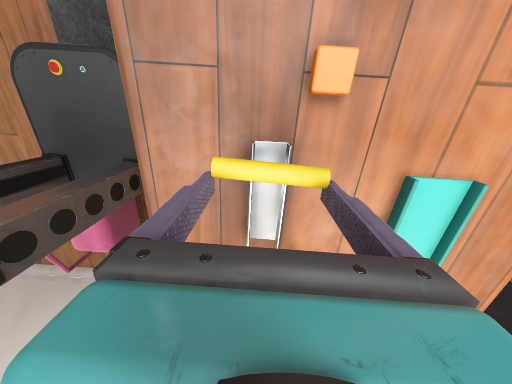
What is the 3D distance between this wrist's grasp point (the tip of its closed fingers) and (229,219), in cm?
12.0

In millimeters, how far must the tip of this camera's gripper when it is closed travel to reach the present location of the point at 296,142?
82

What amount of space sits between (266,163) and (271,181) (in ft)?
0.06

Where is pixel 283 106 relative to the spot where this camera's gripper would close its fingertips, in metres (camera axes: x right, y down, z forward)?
(0.021, -0.099, 0.024)

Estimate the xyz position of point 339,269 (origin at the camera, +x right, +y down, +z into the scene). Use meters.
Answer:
(0.031, 0.029, 0.070)

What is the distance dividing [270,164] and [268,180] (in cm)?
1.6

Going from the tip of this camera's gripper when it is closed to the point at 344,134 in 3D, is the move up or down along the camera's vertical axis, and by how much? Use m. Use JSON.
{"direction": "up", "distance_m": 0.068}

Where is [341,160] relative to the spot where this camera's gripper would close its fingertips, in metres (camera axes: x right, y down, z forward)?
(0.104, -0.036, 0.048)

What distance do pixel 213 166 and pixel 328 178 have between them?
11.6 cm

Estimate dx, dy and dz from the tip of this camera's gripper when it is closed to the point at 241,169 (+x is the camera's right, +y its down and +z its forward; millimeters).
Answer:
(-28, -15, -22)

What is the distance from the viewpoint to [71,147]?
783 millimetres

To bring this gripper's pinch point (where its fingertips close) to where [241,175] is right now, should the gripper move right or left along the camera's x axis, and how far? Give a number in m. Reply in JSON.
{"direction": "left", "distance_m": 0.028}

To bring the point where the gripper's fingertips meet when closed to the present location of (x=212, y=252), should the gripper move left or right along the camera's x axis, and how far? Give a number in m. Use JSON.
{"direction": "left", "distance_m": 0.031}

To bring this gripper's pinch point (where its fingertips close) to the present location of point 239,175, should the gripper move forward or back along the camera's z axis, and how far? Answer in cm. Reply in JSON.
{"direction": "back", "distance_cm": 2.0}

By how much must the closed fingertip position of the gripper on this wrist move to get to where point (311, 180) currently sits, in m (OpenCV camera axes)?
(0.042, -0.004, -0.020)

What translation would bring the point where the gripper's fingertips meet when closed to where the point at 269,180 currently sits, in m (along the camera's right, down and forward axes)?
(0.000, -0.005, -0.017)

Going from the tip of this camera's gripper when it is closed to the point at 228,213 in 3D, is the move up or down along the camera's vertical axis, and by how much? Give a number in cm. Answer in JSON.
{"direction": "down", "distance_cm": 4.1}

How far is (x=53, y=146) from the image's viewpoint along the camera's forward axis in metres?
0.78

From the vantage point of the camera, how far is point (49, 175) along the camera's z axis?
0.75 meters

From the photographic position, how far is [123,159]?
0.79 m
